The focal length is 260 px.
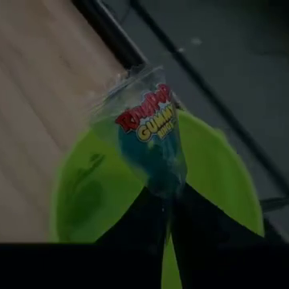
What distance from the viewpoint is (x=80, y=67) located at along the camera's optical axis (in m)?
0.319

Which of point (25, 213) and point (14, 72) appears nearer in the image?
point (25, 213)

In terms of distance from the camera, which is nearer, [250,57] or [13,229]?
[13,229]

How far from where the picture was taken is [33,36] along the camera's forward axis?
1.023 feet

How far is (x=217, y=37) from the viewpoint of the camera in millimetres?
1869

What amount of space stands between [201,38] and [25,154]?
178.7cm

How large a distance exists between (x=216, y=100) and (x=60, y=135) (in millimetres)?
1462

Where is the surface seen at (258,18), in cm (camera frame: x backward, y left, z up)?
(-216.5, -94.6, 104.6)

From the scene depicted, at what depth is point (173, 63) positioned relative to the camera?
1604mm

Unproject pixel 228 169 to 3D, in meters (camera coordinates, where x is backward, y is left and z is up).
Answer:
(-0.198, -0.064, -0.019)

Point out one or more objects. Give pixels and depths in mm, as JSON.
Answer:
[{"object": "teal candy", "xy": [153, 137], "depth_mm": 85}]

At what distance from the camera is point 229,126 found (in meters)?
1.567

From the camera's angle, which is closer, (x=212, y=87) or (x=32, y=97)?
(x=32, y=97)

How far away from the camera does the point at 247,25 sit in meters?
2.064

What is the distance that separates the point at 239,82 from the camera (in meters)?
1.758

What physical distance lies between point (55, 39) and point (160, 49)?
54.45 inches

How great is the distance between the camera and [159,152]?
3.40 inches

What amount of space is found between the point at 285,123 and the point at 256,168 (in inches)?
19.07
